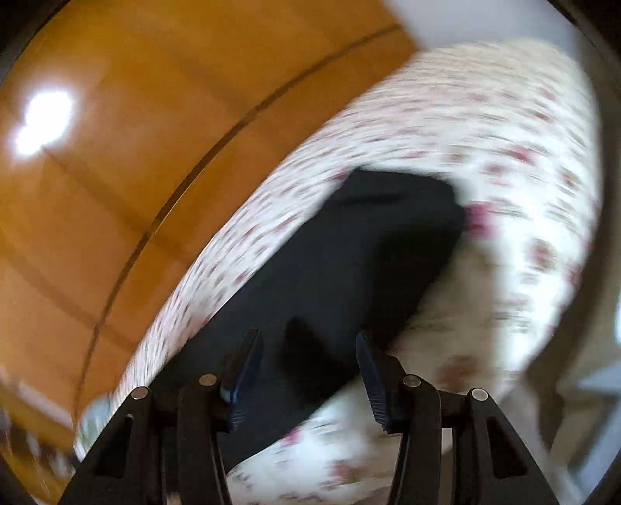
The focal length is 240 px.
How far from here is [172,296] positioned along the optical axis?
59.1cm

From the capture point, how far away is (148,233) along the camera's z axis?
51.4 cm

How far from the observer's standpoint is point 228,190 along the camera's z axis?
56.0 cm

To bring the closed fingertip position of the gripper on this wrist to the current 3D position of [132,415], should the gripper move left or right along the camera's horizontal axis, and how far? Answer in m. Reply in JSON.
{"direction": "left", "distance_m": 0.056}

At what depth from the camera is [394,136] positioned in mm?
292

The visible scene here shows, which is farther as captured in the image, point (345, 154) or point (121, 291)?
point (121, 291)

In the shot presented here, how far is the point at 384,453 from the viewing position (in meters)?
0.100

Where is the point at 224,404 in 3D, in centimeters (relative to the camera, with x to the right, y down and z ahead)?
(-2.9, 4.6, 6.8)

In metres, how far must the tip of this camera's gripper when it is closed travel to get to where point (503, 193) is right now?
0.183

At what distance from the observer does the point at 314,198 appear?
33.2 centimetres

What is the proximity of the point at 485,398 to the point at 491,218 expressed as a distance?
136 millimetres

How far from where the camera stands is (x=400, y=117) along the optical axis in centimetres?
31.8

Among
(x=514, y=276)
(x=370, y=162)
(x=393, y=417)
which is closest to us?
(x=393, y=417)

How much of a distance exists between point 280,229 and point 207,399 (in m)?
0.294

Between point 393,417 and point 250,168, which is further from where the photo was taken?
point 250,168

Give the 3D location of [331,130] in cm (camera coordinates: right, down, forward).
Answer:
(5.2, -33.2, 49.8)

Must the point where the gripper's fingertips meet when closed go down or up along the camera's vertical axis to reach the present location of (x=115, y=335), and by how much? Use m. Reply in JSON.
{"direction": "down", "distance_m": 0.175}

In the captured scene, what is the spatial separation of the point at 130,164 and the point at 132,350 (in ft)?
1.916

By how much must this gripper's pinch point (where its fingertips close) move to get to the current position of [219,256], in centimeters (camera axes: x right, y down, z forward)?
(-18.2, -6.4, 32.9)

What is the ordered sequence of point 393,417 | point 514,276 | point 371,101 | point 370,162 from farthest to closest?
1. point 371,101
2. point 370,162
3. point 514,276
4. point 393,417

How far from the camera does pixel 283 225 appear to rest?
0.344 meters

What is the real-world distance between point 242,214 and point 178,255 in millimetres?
221

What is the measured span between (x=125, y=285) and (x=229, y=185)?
41.4cm

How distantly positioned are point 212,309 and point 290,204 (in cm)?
20.7

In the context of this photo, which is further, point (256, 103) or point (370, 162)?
point (256, 103)

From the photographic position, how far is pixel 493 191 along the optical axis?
0.473 feet

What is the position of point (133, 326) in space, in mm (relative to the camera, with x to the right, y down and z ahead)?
(-552, 177, 587)
